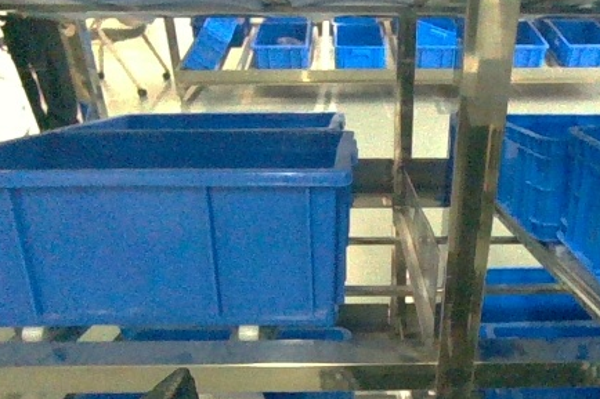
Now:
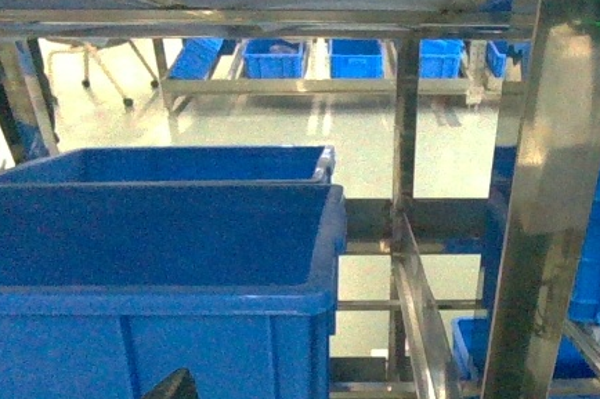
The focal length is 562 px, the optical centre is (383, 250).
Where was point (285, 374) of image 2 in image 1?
[317, 235]
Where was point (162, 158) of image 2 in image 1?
[197, 119]
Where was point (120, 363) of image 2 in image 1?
[204, 224]
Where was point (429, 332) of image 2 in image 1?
[422, 246]
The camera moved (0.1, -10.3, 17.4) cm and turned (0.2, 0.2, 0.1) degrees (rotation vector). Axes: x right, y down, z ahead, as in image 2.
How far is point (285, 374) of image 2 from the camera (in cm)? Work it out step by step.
Match in image 1: (317, 235)
Lens distortion: small
Without the rotation = (317, 235) rotated by (-0.2, -0.2, -0.1) degrees = (315, 237)
Shift in y = 237 − 374 = -137 px
Pixels from centre = 237 − 250 = -13 px
Depth = (focal length × move down − pixels from centre × move ahead) ÷ shift = (562 × (-10.3) − (-13) × 17.4) ÷ (-137) = (-5788.6 − (-226.2)) ÷ (-137) = -5562.4 ÷ (-137) = 40.6 cm
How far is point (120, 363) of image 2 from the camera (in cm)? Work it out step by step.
Match in image 1: (204, 224)
Lens distortion: small
Without the rotation = (204, 224) rotated by (-0.2, -0.2, -0.1) degrees = (202, 226)
Shift in y = 226 − 363 = -137 px
Pixels from centre = 226 − 250 = -24 px
Depth = (focal length × move down − pixels from centre × move ahead) ÷ shift = (562 × (-10.3) − (-24) × 17.4) ÷ (-137) = (-5788.6 − (-417.6)) ÷ (-137) = -5371 ÷ (-137) = 39.2 cm
